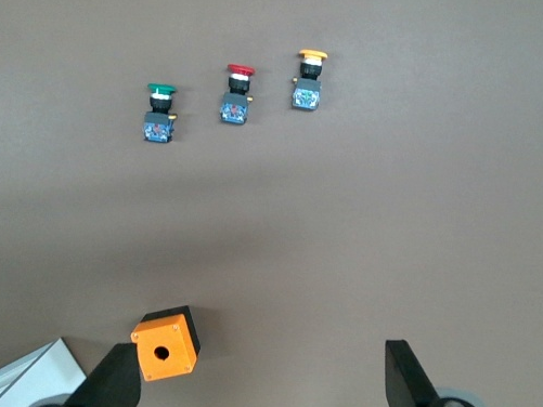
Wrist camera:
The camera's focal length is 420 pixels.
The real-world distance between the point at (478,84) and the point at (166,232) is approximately 50.3 cm.
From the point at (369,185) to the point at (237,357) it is 34.4 cm.
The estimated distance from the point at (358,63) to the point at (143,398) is 62.6 cm.
